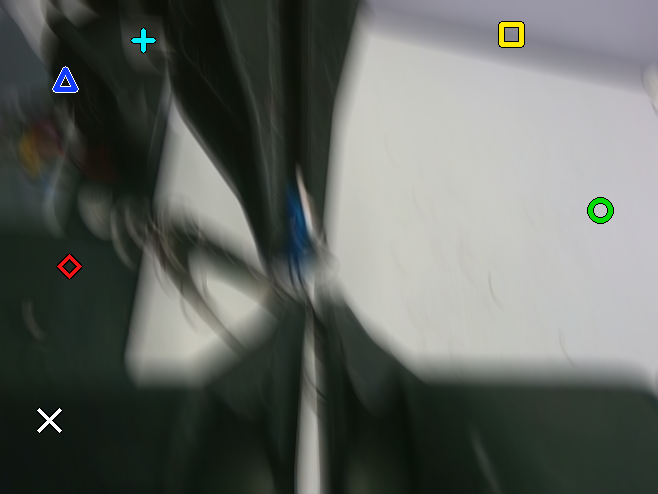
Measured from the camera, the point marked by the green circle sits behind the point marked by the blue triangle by 0.246 m.
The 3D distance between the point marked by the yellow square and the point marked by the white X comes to 0.778 m.
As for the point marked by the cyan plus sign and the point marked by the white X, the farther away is the point marked by the cyan plus sign.
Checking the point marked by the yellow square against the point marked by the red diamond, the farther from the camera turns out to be the point marked by the yellow square.
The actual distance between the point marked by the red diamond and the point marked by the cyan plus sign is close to 0.280 m.
